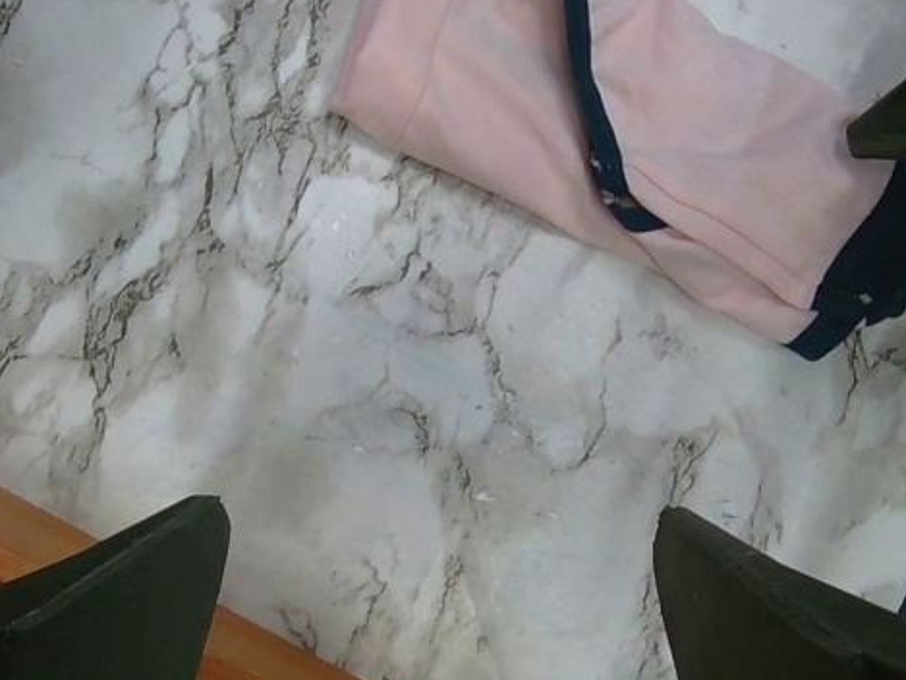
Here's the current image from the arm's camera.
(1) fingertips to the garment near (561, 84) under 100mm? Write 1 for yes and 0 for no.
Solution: 0
